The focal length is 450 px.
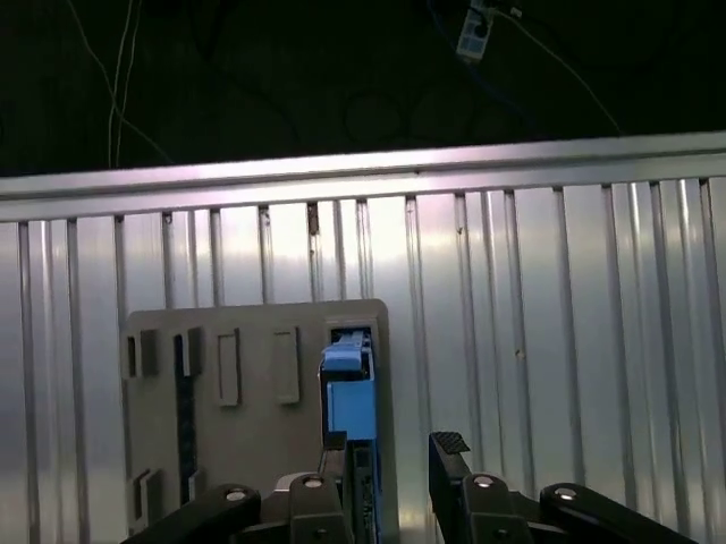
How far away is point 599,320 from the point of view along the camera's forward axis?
14.11 inches

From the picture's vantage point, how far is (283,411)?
1.142 ft

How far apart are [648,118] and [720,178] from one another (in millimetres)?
1039

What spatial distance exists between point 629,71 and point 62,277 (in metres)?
1.408

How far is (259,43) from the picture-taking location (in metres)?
1.222

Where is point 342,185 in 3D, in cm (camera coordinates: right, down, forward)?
(-1.6, -7.6, 36.6)

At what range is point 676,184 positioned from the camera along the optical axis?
363 millimetres

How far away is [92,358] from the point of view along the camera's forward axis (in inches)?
14.25

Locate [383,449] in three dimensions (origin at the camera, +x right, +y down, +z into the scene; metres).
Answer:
(0.018, 0.132, 0.346)

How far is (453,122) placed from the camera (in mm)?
1207

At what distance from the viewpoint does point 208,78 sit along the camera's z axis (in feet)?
4.009

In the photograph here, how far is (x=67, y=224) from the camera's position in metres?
0.368

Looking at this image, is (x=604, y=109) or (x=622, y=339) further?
(x=604, y=109)

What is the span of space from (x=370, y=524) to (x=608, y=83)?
1370mm

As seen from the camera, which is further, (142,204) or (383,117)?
(383,117)

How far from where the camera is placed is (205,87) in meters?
1.222

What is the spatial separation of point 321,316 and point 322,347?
24 millimetres

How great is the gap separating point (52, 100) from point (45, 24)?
21.8cm

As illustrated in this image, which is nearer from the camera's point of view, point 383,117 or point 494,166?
point 494,166

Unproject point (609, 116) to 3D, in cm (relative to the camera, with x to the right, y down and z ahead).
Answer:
(67.4, -44.1, 120.8)

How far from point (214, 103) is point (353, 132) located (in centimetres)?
38.7
